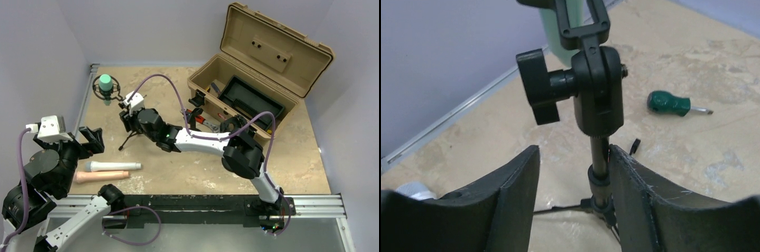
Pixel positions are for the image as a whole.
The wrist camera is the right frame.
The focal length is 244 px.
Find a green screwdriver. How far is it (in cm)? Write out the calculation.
Position in the image: (674, 103)
Endpoints: (646, 99), (712, 112)
Size in pixels = √((712 - 646)² + (112 - 99)²) = 67 px
Actual size ≈ 10.0 cm
Depth = focal length × actual size / size in pixels = 244 × 10.0 / 67 = 36.4 cm
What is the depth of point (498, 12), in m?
0.421
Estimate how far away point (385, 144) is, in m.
0.418
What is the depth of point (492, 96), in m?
0.428
